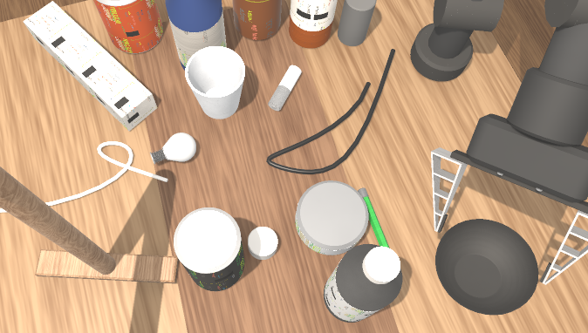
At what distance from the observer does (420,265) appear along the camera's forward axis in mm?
648

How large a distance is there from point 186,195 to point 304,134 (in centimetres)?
17.2

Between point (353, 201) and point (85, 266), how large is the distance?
1.047 ft

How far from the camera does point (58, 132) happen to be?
2.247 feet

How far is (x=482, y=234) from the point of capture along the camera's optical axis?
20.05 inches

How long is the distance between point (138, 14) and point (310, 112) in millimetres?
252

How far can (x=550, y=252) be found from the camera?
2.177 ft

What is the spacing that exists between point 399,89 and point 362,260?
0.330 meters

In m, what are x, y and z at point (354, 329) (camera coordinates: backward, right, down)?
(-0.614, 0.069, 0.186)

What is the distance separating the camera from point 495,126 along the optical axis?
0.473 meters

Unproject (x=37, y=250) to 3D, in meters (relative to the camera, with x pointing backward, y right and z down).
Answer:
(-0.628, -0.305, 0.100)

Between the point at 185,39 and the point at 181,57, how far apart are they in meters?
0.056

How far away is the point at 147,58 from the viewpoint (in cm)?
73.0

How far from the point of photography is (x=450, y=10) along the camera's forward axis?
2.044 ft

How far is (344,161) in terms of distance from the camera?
2.272 feet

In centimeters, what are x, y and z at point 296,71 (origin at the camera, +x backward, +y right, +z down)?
(-71.5, 0.3, -12.7)

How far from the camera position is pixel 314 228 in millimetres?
618
